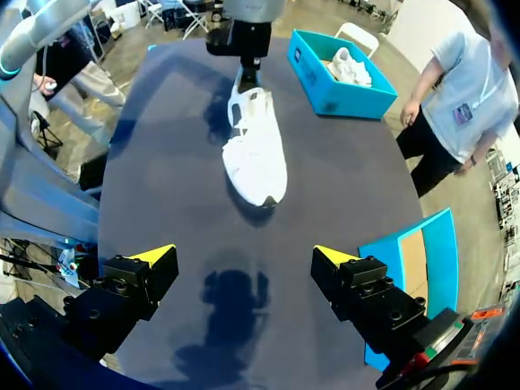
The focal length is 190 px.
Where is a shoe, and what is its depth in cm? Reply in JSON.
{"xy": [254, 157], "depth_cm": 31.0}
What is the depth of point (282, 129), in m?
0.508
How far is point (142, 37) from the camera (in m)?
2.284
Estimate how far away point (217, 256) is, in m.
0.369
